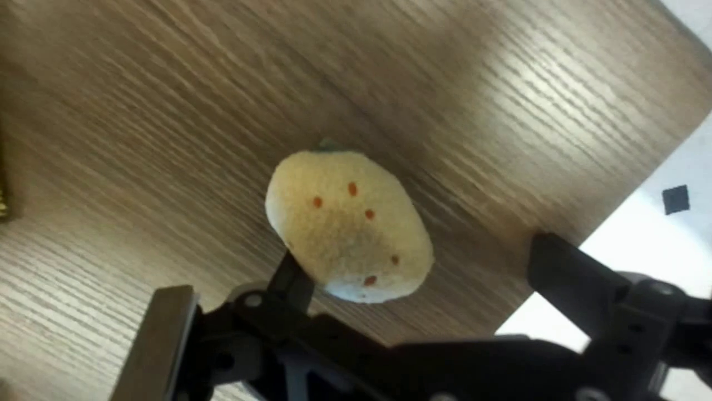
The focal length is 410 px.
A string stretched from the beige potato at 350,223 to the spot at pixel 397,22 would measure 6.7 centimetres.
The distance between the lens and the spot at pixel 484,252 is 15.5 centimetres.
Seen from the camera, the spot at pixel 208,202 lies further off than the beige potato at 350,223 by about 2.3 centimetres.
